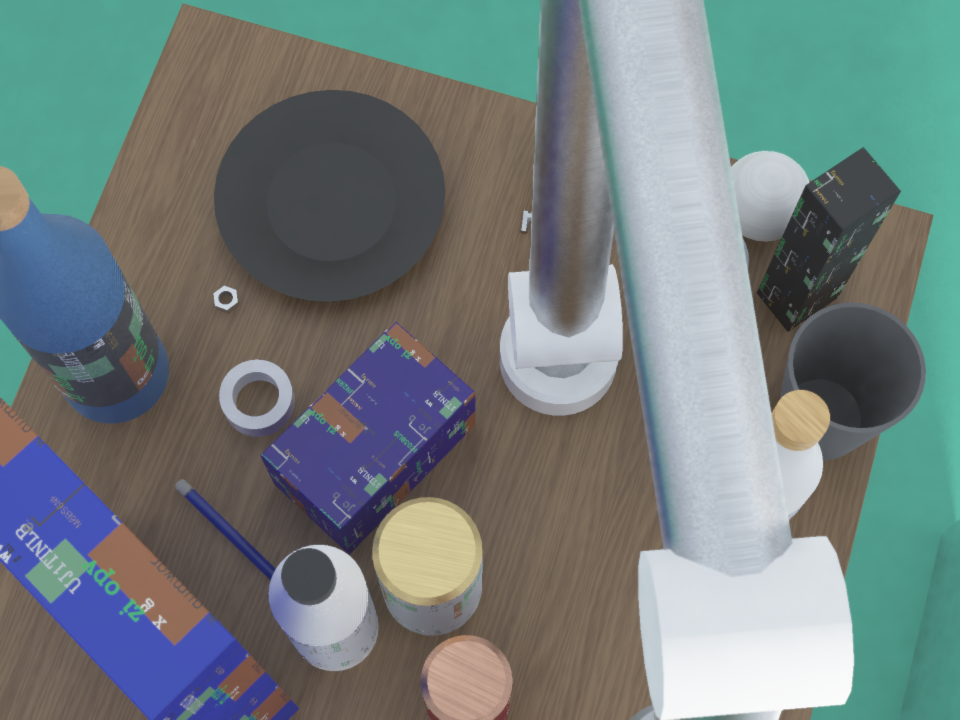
### Depth-wise, the can at column 466, row 680 or the plate at column 329, row 195: which comes first?
can

### What's the camera's distance to the bottle at column 324, row 607? In centimetres, please. Just the number.
91.9

### Can you tell if the spot at pixel column 204, row 685 is more than 170 centimeters away from the camera? Return a boolean.
False

